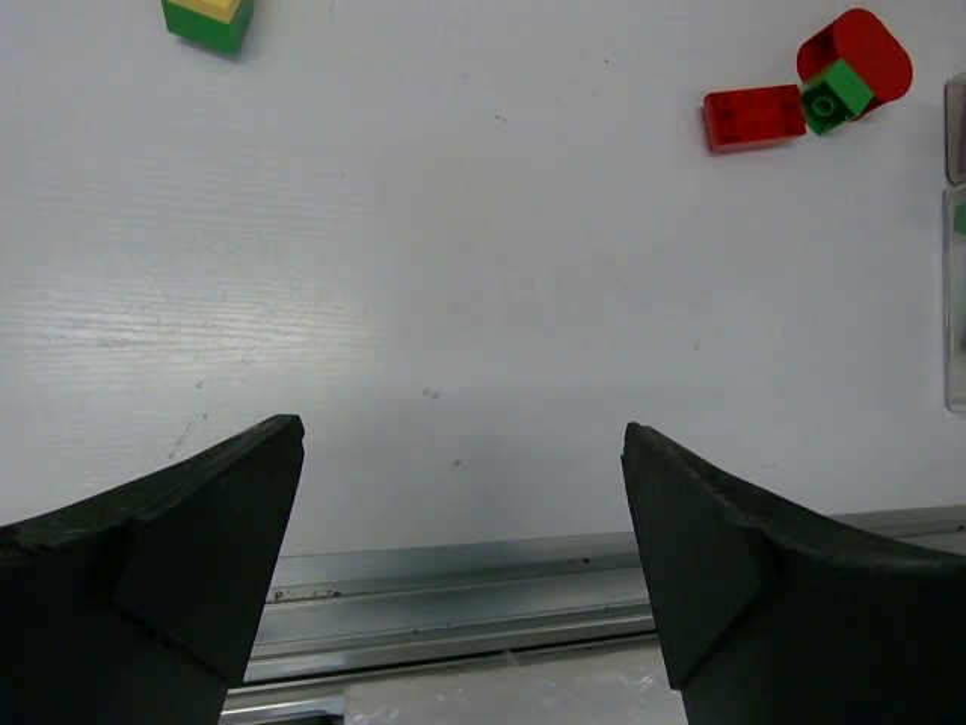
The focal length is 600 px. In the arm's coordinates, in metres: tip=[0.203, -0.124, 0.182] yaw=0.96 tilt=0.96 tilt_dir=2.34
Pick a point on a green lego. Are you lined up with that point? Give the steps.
Green lego: at (836, 97)
Spot straight below the gripper: (389, 416)
Gap right in the picture ~ 0.261 m
Gap up in the picture ~ 0.192 m
Picture right, in the arm's axes = (cos(yaw), sin(yaw)) = (cos(0.96), sin(0.96)) = (0.574, 0.819)
Picture up, in the arm's axes = (-sin(yaw), cos(yaw)) = (-0.819, 0.574)
Move = gap right * picture right + gap up * picture up = 0.261 * (0.574, 0.819) + 0.192 * (-0.819, 0.574) = (-0.007, 0.324) m
Goal = tip + move = (0.203, -0.124) + (-0.007, 0.324) = (0.196, 0.200) m
Distance to move = sqrt((-0.007)**2 + 0.324**2) = 0.324 m
Lined up (within 0.02 m)? 0.324 >= 0.02, so no
